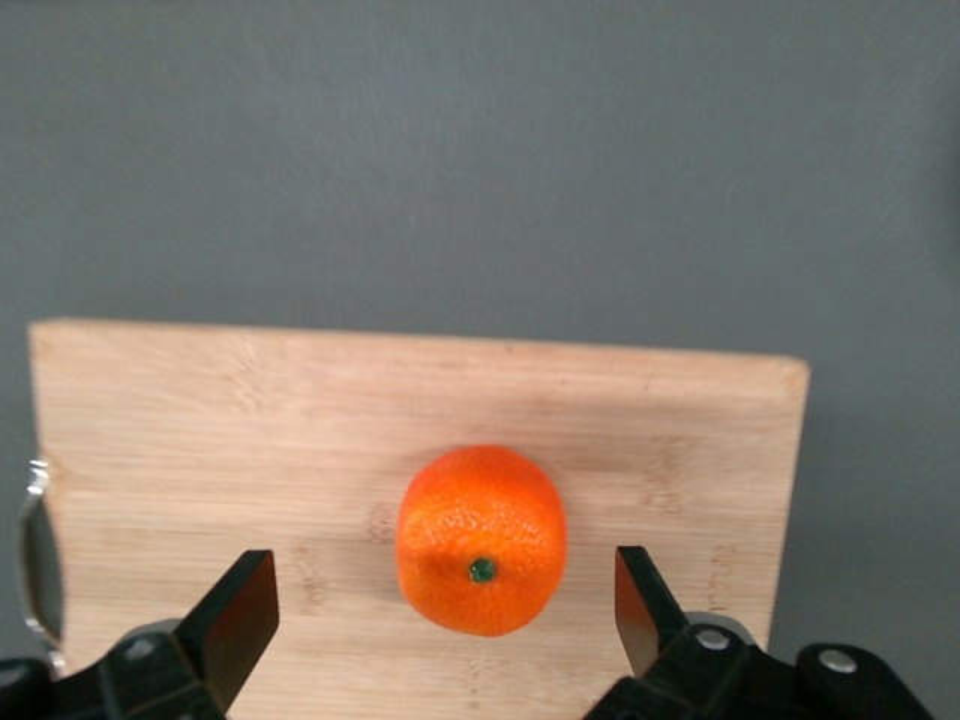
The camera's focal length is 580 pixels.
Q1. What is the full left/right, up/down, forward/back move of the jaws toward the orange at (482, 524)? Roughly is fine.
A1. 1 cm right, 0 cm up, 4 cm forward

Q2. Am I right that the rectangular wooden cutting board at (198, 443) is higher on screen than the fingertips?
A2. yes

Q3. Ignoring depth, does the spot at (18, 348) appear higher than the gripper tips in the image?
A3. yes

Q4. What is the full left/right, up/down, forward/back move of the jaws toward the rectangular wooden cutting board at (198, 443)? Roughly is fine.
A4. 12 cm left, 2 cm up, 9 cm forward

